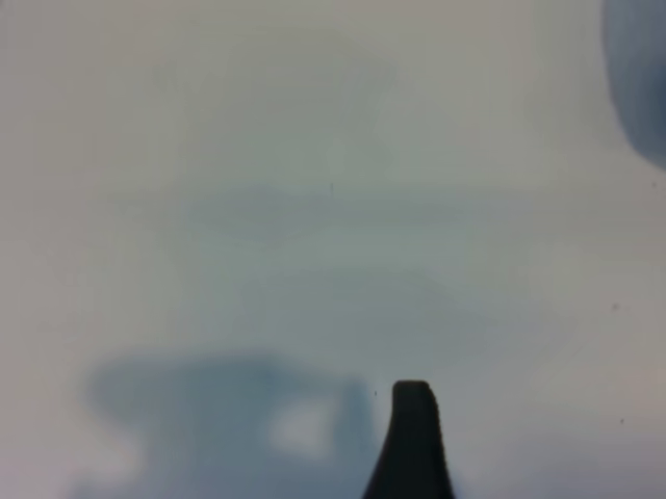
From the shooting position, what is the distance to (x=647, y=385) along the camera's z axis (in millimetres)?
199

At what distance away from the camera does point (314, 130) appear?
273mm

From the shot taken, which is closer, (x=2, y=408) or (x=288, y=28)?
(x=2, y=408)

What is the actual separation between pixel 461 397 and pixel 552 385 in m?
0.034

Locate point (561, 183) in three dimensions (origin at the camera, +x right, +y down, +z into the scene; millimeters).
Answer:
(102, -24, 249)

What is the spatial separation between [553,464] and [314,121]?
0.608 feet

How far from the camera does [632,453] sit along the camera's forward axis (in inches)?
7.36

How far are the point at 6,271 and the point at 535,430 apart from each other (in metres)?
0.231

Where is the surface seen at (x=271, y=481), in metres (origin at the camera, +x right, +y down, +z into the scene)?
(-0.024, 0.086, 0.189)

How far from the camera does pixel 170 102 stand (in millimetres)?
288

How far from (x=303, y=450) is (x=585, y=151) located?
0.187 m

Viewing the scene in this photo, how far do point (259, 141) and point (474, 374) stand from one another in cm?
15.1

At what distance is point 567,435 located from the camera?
19.1 centimetres

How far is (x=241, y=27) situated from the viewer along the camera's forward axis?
0.320 m

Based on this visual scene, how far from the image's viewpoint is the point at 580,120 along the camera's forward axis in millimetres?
268

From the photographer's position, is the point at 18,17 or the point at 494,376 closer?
the point at 494,376

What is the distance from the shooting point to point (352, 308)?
22.2 centimetres

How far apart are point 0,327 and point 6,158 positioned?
3.84 inches

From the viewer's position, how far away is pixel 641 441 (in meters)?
0.189

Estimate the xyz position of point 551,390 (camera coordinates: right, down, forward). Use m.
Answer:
(0.078, 0.057, 0.199)

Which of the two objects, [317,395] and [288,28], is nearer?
[317,395]
